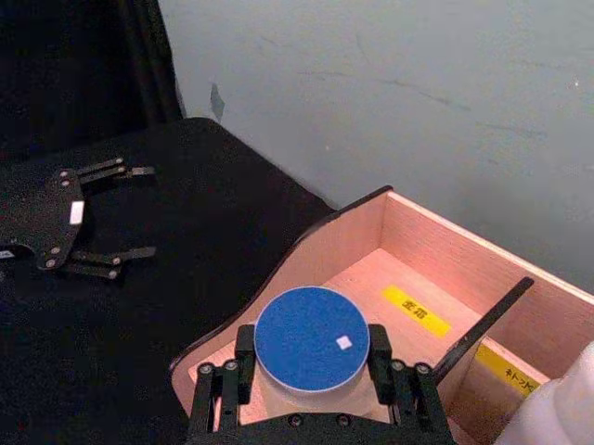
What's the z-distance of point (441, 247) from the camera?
25 centimeters.
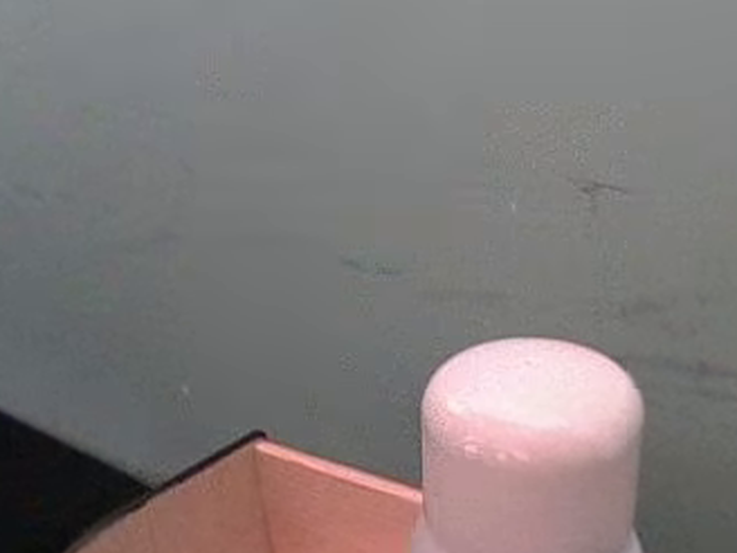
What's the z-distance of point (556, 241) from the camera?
31 centimeters.
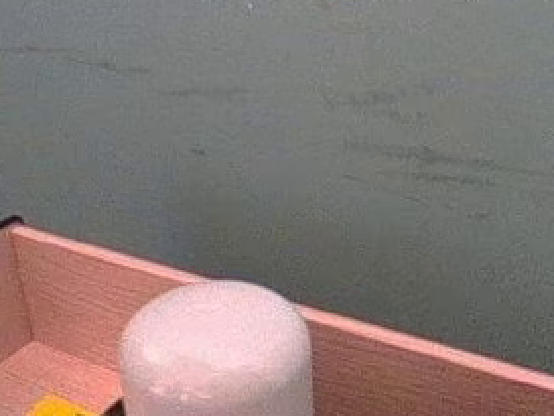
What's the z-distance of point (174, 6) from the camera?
32 centimeters.
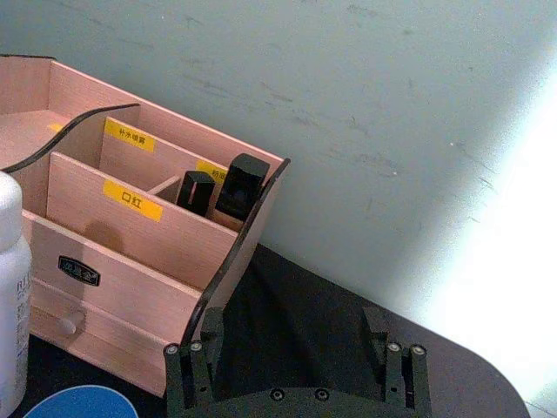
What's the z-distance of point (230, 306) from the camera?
33 centimeters.
